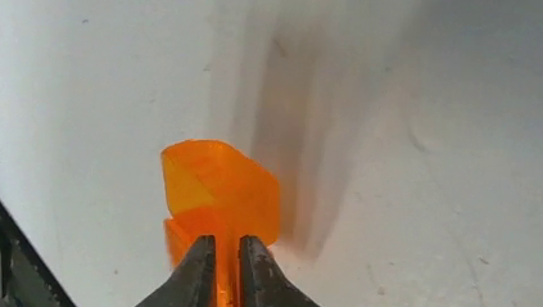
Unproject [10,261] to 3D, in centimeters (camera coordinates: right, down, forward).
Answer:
(-20.9, 8.6, 42.3)

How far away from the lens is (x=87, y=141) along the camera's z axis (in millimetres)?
289

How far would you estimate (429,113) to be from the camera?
0.152 m

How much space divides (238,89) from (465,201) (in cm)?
8.8

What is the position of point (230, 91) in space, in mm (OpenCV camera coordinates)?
(-15, -22, 203)

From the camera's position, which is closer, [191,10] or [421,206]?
[421,206]

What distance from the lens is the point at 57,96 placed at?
0.301 metres

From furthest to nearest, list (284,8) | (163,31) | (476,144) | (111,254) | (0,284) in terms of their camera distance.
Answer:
(0,284), (111,254), (163,31), (284,8), (476,144)

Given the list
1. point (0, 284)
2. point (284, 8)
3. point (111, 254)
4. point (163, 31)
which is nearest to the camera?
point (284, 8)

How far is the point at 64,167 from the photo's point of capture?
1.037 feet

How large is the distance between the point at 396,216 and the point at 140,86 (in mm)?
130

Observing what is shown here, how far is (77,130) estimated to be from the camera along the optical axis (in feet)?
0.965

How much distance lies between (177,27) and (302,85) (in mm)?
64

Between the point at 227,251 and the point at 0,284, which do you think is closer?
the point at 227,251

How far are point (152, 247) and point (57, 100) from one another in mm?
102

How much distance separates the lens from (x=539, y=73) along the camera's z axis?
13.1cm

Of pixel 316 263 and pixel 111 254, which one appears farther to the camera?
pixel 111 254

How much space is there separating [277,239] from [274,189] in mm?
18

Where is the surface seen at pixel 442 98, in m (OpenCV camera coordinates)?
(0.044, -0.014, 0.148)

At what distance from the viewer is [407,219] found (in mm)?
164

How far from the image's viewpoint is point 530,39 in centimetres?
13.0

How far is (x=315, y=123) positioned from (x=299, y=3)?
37 mm

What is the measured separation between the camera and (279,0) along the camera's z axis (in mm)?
178
